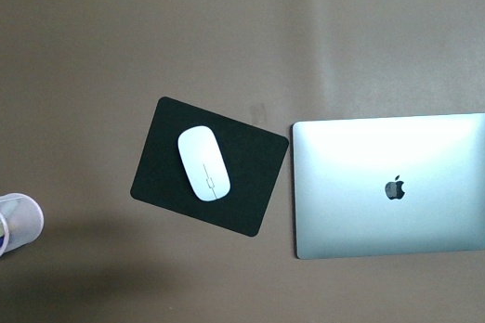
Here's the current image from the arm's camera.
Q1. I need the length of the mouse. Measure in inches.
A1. I make the mouse about 4.4 in.

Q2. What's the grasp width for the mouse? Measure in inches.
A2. Somewhere near 2.3 in.

